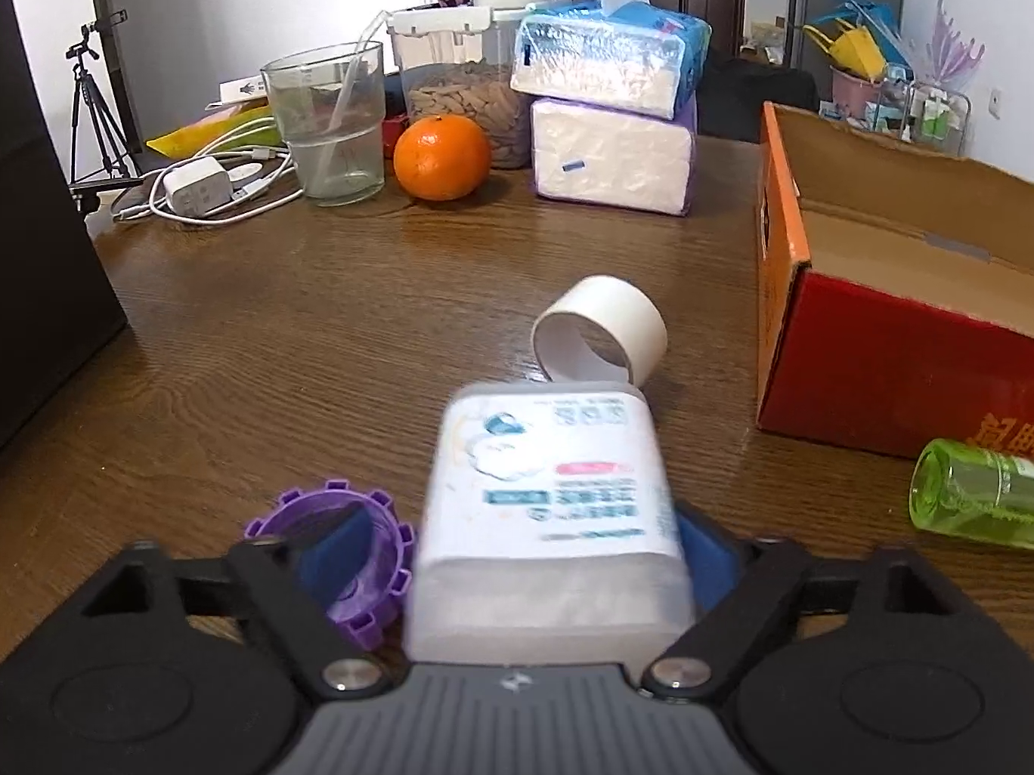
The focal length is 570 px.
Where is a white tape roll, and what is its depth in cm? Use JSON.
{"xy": [611, 305], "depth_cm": 18.9}
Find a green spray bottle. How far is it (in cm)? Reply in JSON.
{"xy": [985, 495], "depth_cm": 13.5}
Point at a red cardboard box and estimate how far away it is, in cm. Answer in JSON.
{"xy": [897, 226], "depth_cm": 31.7}
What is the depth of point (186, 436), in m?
0.208
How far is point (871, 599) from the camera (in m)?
0.070
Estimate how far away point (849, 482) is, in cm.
17.7
